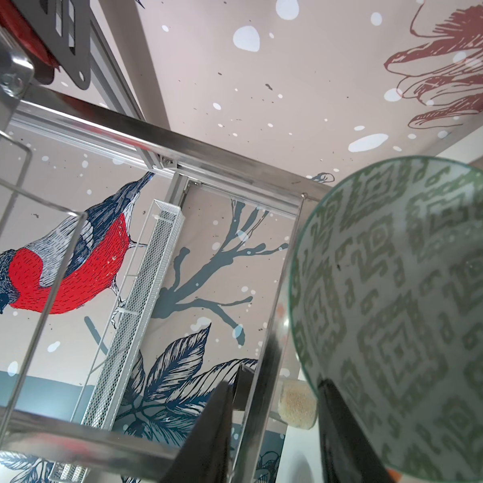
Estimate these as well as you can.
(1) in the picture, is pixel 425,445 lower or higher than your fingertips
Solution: Lower.
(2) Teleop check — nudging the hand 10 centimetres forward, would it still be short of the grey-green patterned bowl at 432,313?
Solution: No.
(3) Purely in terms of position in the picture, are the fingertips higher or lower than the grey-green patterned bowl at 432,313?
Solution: Lower.
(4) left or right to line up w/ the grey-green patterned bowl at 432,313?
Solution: right
